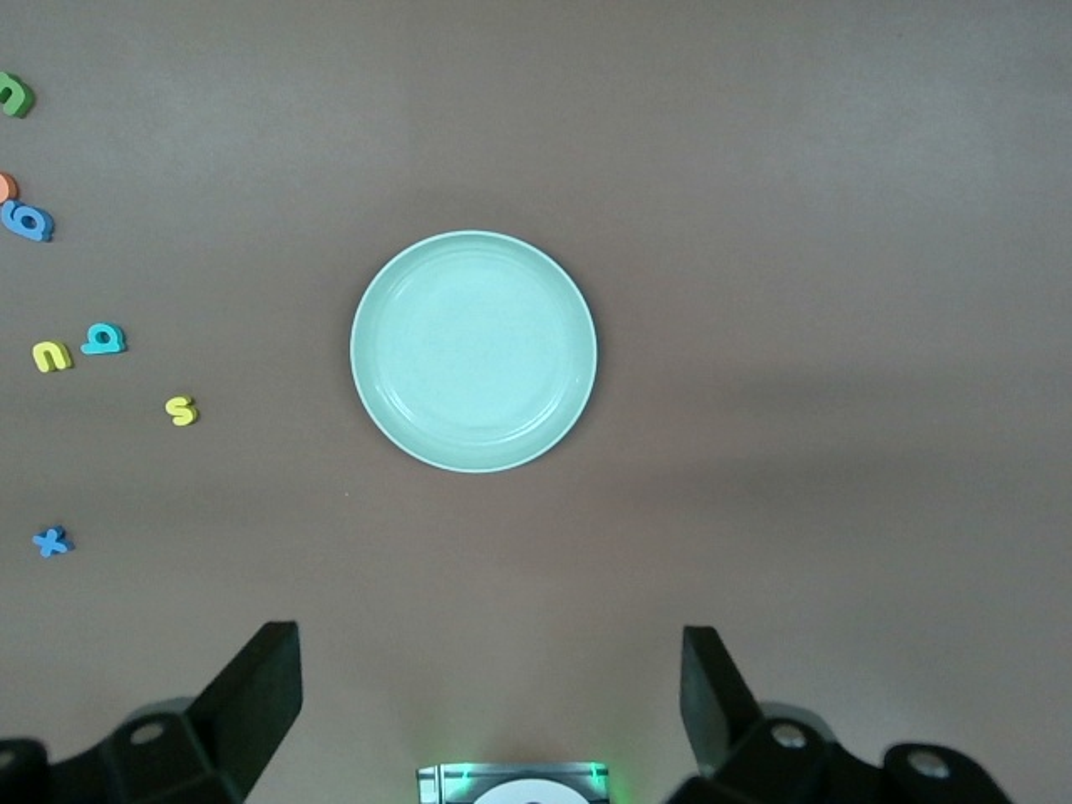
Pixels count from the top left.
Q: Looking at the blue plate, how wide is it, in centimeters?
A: 19.8 centimetres
